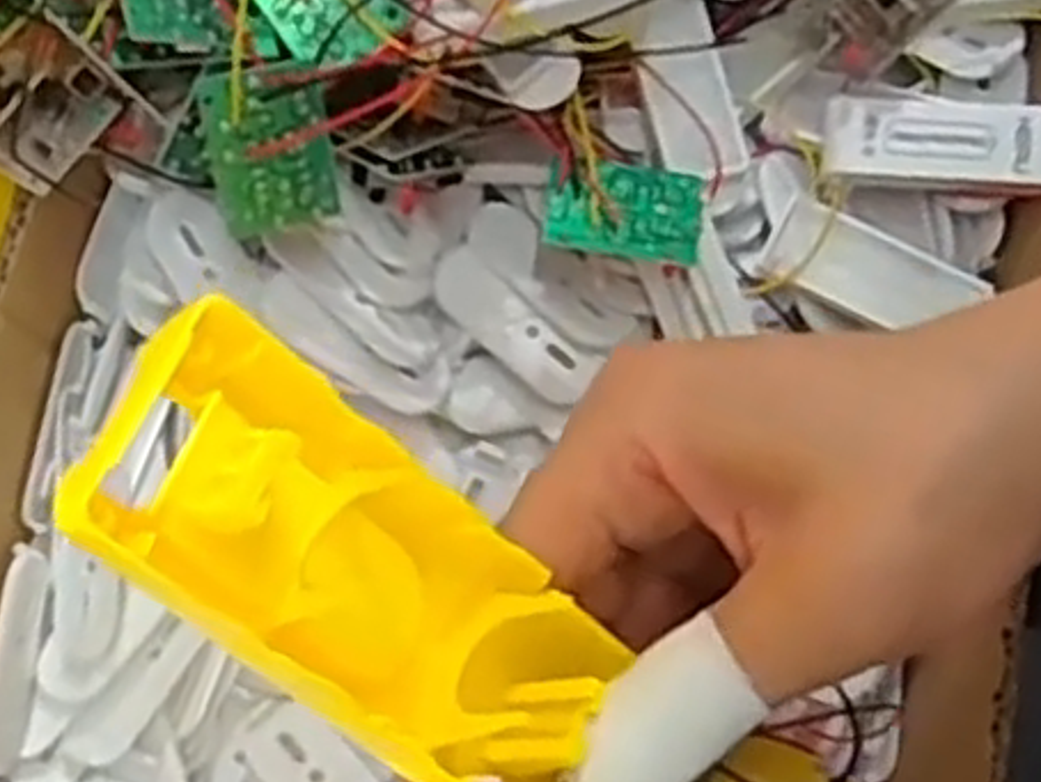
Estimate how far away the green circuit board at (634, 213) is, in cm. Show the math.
Endpoints: (545, 200), (702, 222)
True size ≈ 3.6 cm
Apparent size = √((702 - 545)² + (222 - 200)²) = 159 px
Focal length ≈ 1440 px
Distance = focal length × true size / apparent size = 1440 × 3.6 / 159 = 32.6 cm
